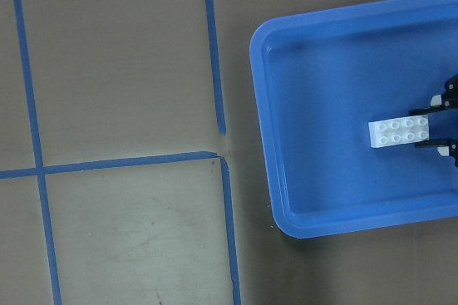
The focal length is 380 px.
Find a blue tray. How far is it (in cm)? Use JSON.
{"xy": [334, 71], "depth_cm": 48.8}
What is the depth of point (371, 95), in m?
0.490
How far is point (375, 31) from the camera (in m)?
0.482
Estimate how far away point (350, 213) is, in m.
0.497
